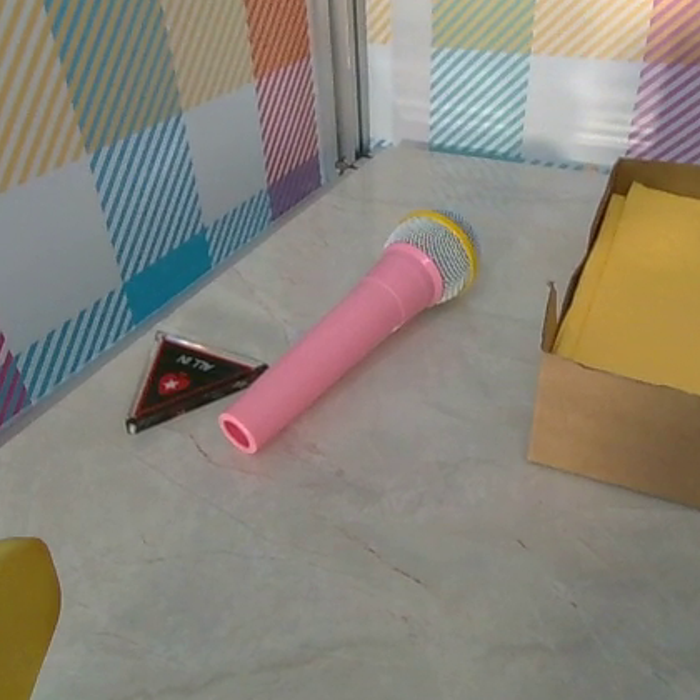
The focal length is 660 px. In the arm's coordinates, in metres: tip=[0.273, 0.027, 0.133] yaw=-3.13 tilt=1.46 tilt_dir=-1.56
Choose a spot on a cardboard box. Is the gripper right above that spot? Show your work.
Cardboard box: at (687, 449)
Going straight down, the gripper lands: below the picture
Error right in the picture ≈ 0.109 m
Error up in the picture ≈ 0.111 m
Picture right, in the arm's axes = (cos(yaw), sin(yaw)) = (cos(-3.13), sin(-3.13)) = (-1.000, -0.012)
Picture up, in the arm's axes = (-sin(yaw), cos(yaw)) = (0.012, -1.000)
Move = error right × picture right + error up × picture up = 0.109 × (-1.000, -0.012) + 0.111 × (0.012, -1.000) = (-0.108, -0.112) m
Goal = tip + move = (0.273, 0.027) + (-0.108, -0.112) = (0.165, -0.085) m
Distance to move = √((-0.108)² + (-0.112)²) = 0.156 m
Lined up (within 0.02 m)? 0.156 ≥ 0.02, so no
